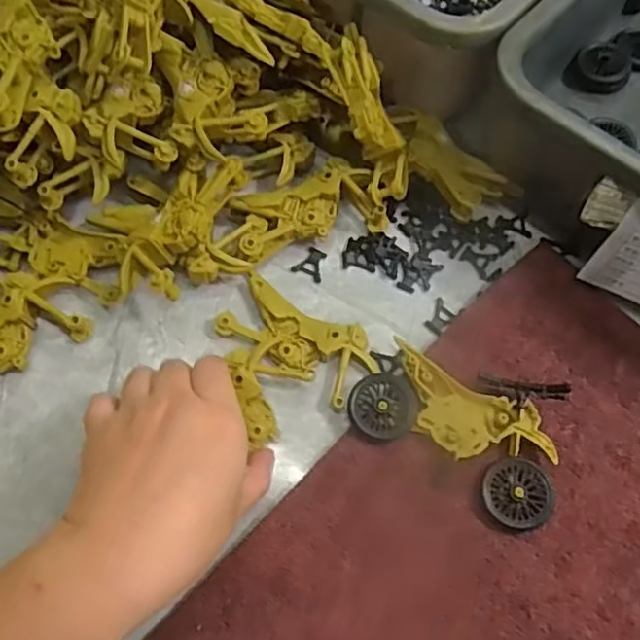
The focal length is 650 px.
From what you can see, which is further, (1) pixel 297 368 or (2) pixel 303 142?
(2) pixel 303 142

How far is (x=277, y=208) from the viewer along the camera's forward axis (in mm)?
406

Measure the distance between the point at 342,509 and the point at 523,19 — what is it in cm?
29.4

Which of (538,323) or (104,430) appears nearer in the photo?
(104,430)

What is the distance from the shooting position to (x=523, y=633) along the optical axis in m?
0.323

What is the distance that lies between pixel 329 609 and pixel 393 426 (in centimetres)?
10.0

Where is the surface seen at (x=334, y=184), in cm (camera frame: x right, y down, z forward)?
(0.9, -8.6, 41.1)

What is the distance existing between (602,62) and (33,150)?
388 mm

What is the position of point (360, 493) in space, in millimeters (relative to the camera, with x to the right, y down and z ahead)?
(22, 94, 352)

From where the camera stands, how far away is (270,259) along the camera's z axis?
414 mm

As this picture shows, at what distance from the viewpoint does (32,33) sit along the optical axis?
345mm

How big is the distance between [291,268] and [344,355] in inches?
2.76

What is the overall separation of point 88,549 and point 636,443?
0.960 ft

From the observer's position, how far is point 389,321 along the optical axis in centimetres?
40.0

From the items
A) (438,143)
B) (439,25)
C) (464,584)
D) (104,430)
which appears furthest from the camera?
(438,143)

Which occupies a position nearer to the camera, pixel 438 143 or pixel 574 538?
pixel 574 538

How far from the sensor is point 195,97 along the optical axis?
1.252 ft

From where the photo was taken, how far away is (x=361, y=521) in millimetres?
346

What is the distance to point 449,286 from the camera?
0.409m

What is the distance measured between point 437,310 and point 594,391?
102mm

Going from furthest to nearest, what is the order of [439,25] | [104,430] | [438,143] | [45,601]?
[438,143]
[439,25]
[104,430]
[45,601]

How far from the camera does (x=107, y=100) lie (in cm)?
38.2

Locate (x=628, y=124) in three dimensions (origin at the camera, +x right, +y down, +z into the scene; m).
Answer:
(0.218, -0.138, 0.456)
